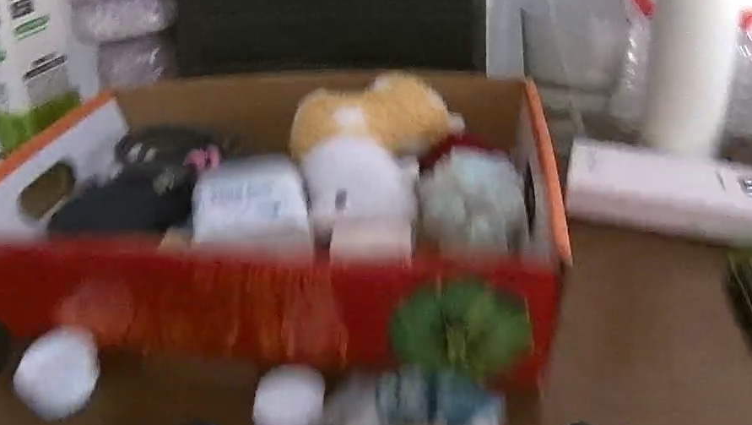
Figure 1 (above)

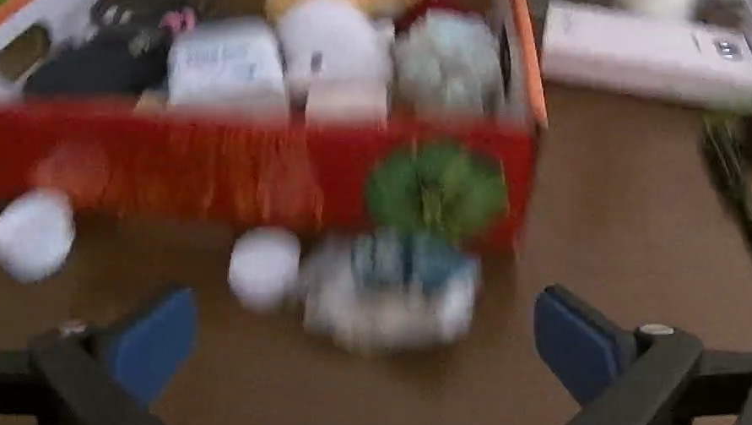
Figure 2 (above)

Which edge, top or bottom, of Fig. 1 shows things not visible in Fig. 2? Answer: top
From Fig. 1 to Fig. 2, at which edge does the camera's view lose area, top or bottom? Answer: top
